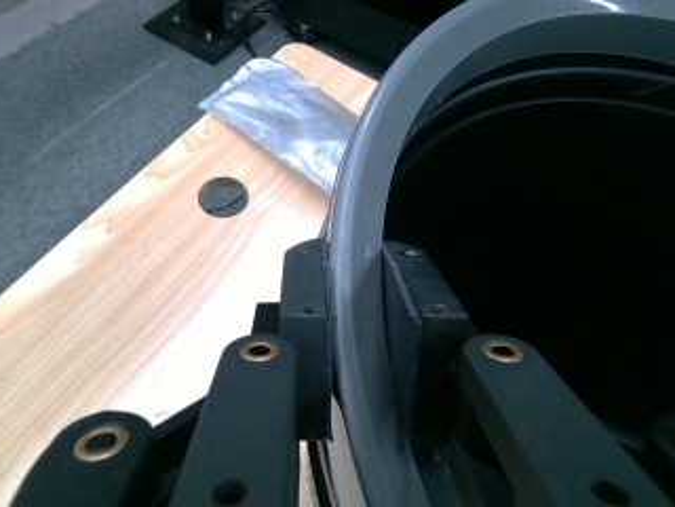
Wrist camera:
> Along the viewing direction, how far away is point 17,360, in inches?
Maybe 13.5 inches.
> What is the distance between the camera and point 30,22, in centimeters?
Looks like 144.3 centimeters.
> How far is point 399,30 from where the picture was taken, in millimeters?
I'd estimate 1329 millimeters.
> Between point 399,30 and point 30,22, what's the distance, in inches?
~47.4 inches
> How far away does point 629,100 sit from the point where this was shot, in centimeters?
Somewhere near 18.1 centimeters.
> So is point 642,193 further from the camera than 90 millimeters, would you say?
Yes.
